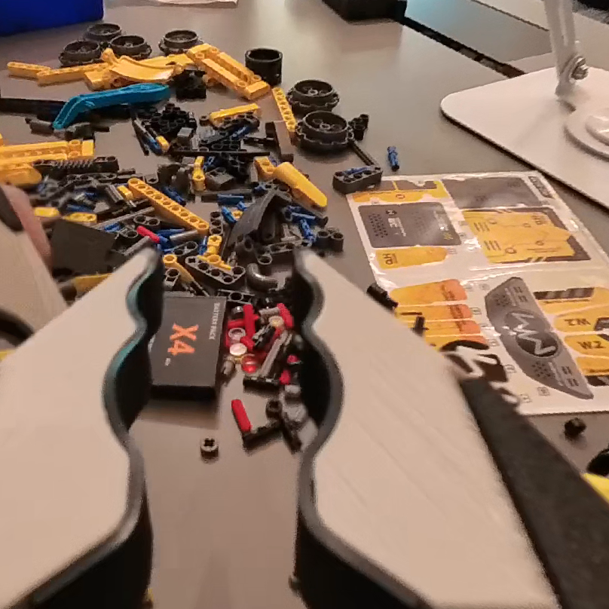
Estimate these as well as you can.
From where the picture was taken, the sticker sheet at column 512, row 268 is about 13 inches away.
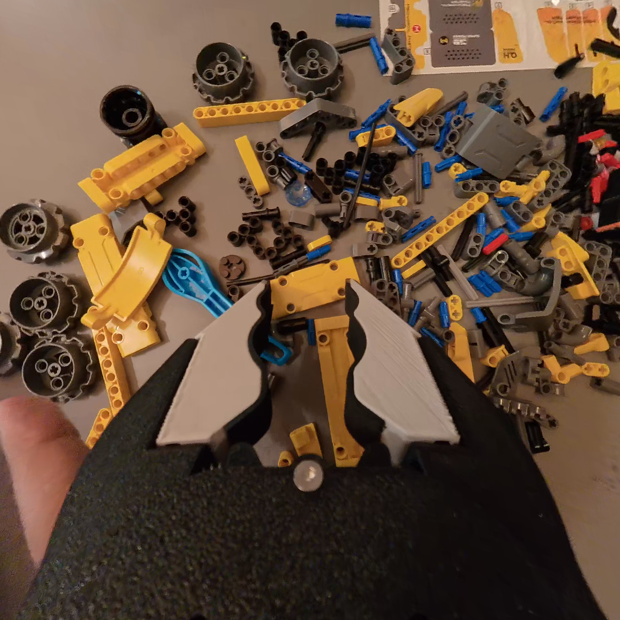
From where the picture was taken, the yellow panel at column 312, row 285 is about 6 inches away.
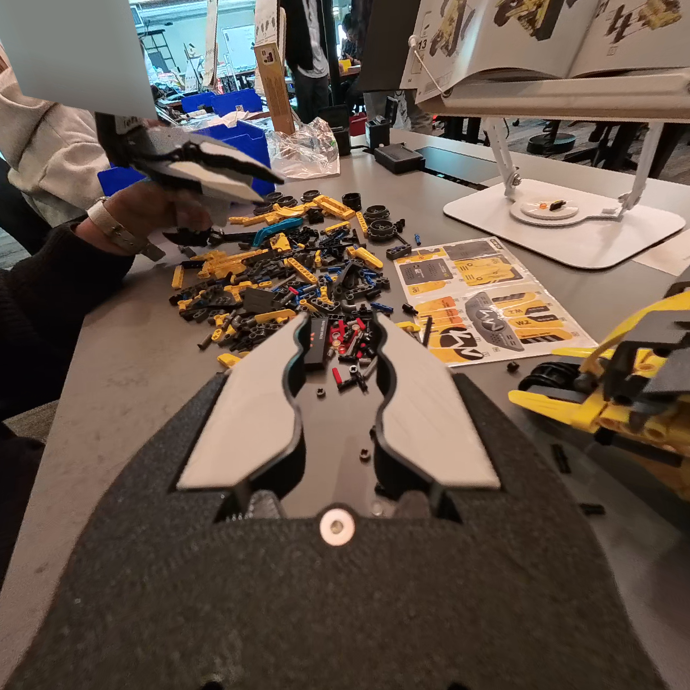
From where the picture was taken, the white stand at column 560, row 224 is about 13 inches away.
